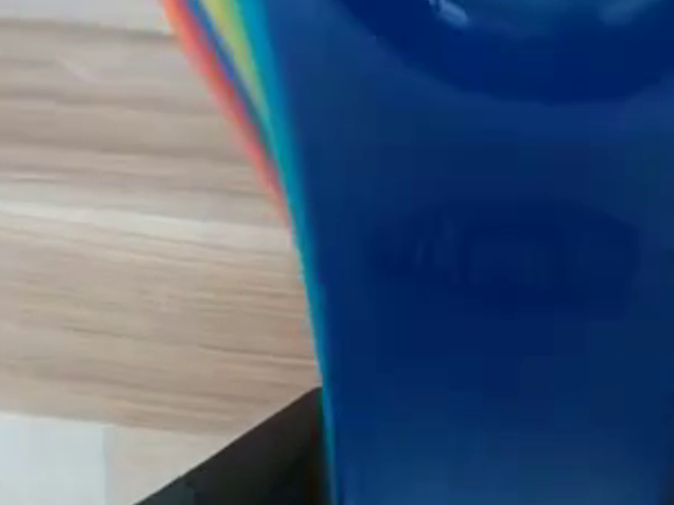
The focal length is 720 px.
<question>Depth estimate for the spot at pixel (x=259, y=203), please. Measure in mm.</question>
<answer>That's 140 mm.</answer>
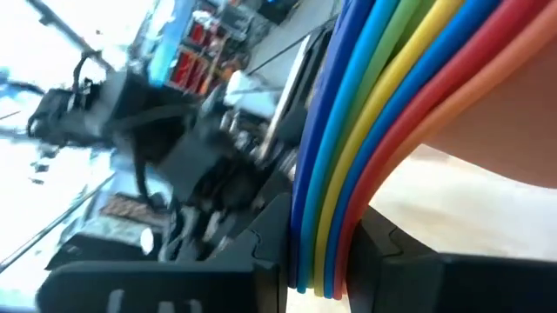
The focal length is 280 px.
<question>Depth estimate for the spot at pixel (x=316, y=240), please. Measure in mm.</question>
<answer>That's 80 mm.</answer>
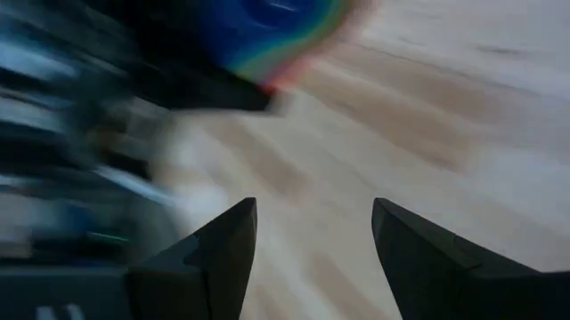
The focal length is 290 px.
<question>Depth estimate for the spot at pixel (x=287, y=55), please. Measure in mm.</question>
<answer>That's 177 mm.</answer>
